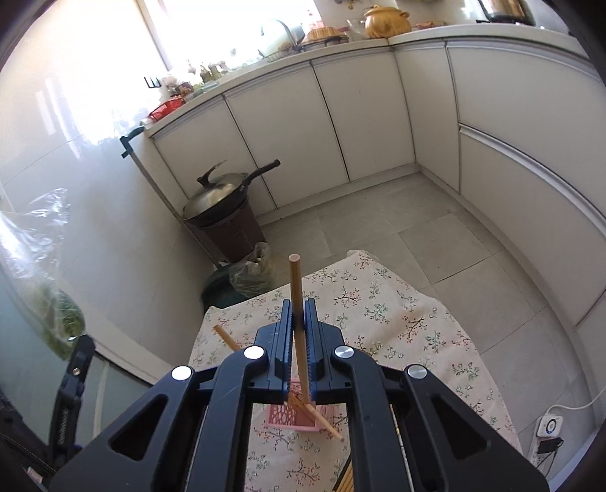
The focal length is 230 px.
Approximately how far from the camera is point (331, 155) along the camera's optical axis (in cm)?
104.7

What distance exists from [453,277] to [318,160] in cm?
78.2

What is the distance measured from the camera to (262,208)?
3.907 ft

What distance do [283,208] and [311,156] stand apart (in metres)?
0.32

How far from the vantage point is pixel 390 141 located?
3.336ft

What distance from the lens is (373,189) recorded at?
1.19 m

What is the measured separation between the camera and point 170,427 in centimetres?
4.0

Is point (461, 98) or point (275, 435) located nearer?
point (275, 435)

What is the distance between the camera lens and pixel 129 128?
2.271ft

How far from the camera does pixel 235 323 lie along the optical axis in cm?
51.2

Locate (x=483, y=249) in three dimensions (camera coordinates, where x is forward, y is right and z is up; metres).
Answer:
(0.680, 0.696, 0.001)

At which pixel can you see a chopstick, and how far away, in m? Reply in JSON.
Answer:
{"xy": [296, 299], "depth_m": 0.117}

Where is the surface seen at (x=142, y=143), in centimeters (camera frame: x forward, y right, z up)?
(78.6, -69.5, 47.6)

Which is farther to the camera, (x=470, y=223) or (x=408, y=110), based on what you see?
(x=408, y=110)

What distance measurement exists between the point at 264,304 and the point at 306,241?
592mm

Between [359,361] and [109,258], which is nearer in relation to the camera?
[359,361]

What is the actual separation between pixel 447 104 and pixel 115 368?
125.3 cm

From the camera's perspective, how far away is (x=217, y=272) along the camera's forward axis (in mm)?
975
